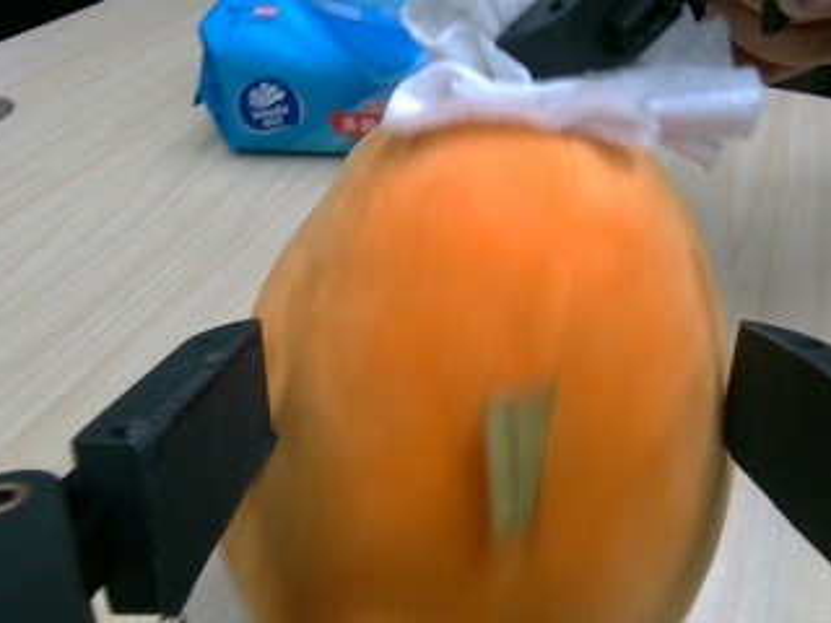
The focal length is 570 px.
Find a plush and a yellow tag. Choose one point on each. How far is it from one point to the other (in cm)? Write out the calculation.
Plush: at (489, 266), depth ~ 8.9 cm
Yellow tag: at (518, 408), depth ~ 8.5 cm
Difference across the image ~ 2.2 cm
Depth difference = 8.9 - 8.5 = 0.4 cm
Total distance = sqrt(difference across the image**2 + depth difference**2) = sqrt(2.2**2 + 0.4**2) = 2.2 cm
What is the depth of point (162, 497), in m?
0.061
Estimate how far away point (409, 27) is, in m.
0.109
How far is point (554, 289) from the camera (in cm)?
8.8
